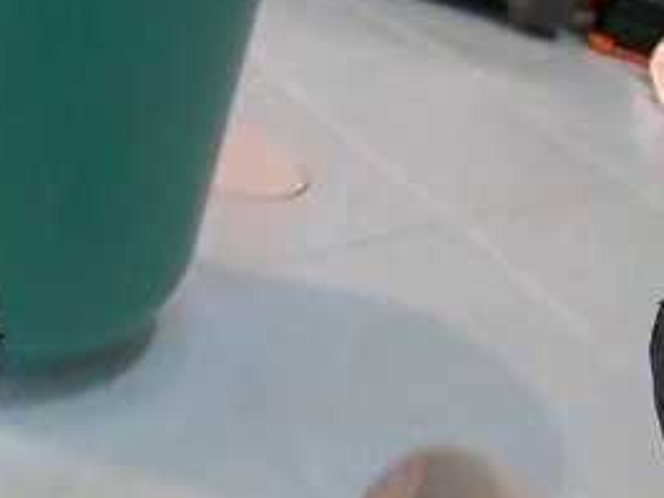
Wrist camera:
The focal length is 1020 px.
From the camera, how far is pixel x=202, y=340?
Approx. 0.226 m
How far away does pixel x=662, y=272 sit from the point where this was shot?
Approx. 0.328 m
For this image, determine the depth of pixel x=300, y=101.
Approx. 0.375 m
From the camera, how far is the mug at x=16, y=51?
Approx. 0.151 m
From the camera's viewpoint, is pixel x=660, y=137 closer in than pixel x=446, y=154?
No
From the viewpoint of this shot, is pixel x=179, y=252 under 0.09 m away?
No
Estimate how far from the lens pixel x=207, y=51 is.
Approx. 0.167 m
